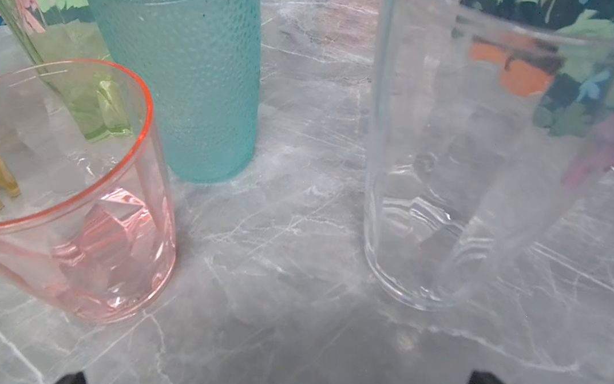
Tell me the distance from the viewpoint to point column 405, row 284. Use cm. Roughly 19.7 centimetres.
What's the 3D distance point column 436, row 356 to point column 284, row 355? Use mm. It comes to 67 millimetres.
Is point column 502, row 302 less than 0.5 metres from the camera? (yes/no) yes
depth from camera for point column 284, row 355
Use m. Maybe 0.177 metres.
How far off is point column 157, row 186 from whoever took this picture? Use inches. Approximately 5.8 inches.
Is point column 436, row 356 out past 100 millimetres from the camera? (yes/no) yes
